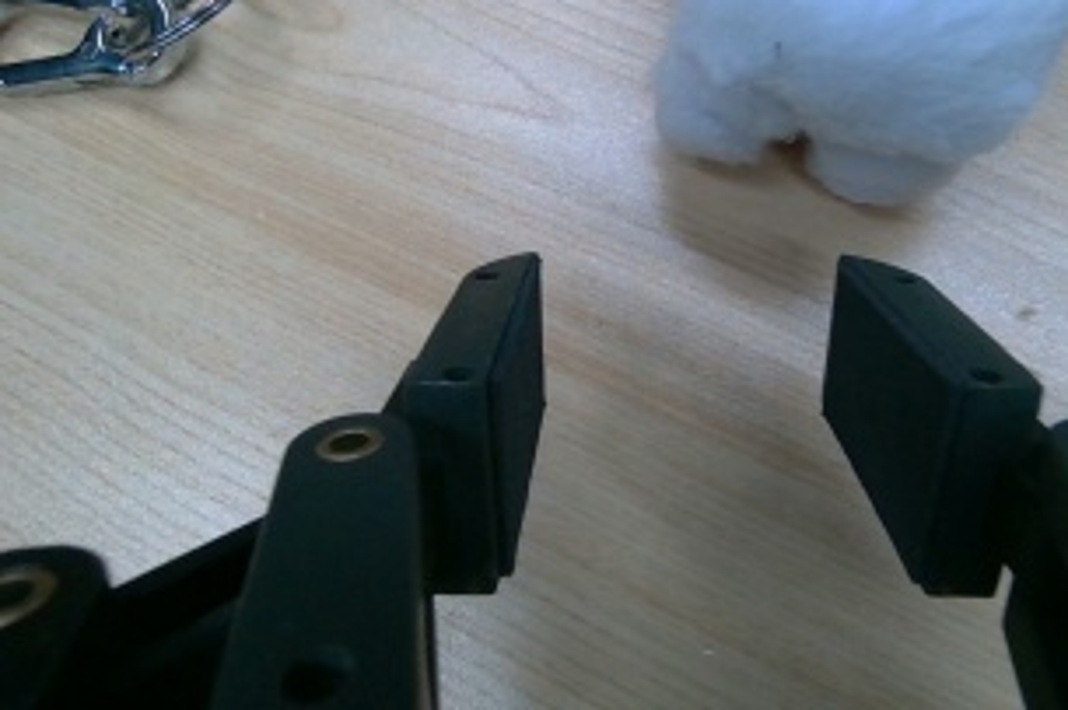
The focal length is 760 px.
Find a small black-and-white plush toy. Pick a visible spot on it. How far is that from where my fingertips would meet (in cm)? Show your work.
Where the fingertips would meet: pixel (685, 334), depth ~ 11.2 cm
Small black-and-white plush toy: pixel (877, 8), depth ~ 8.6 cm
Forward = object depth - fingertip depth = 8.6 - 11.2 = -2.6 cm
Right of the fingertips ~ 2.0 cm
Down from the fingertips ~ -3.8 cm
Distance = sqrt(forward**2 + right**2 + down**2) = sqrt((-2.6)**2 + 2.0**2 + (-3.8)**2) = 5.0 cm
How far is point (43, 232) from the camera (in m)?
0.139
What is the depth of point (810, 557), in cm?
11.2
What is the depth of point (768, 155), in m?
0.132
